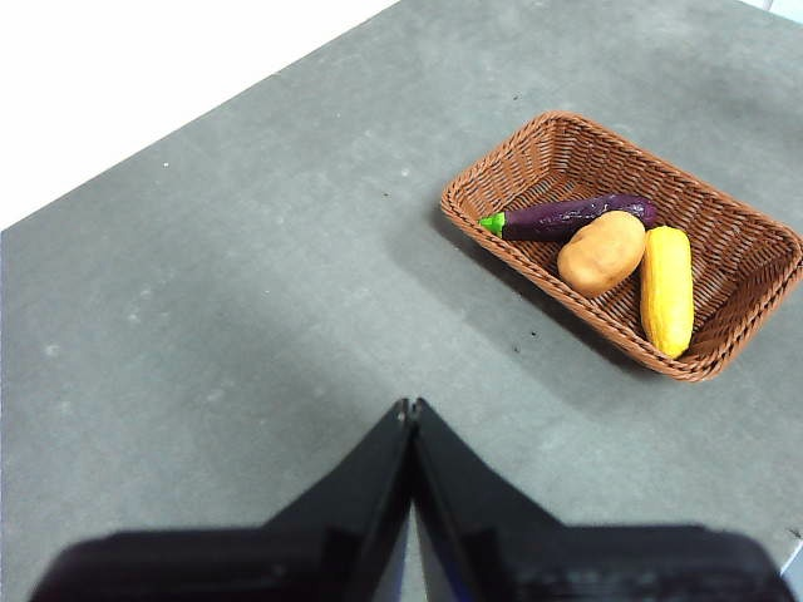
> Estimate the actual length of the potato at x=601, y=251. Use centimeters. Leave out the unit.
8.6
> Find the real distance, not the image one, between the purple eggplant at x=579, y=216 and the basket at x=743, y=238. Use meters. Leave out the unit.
0.147
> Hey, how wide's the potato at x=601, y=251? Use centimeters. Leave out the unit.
5.9
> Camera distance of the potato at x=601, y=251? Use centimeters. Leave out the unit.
50.3
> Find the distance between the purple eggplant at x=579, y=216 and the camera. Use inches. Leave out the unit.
21.6
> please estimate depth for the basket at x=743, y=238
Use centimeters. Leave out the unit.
52.7
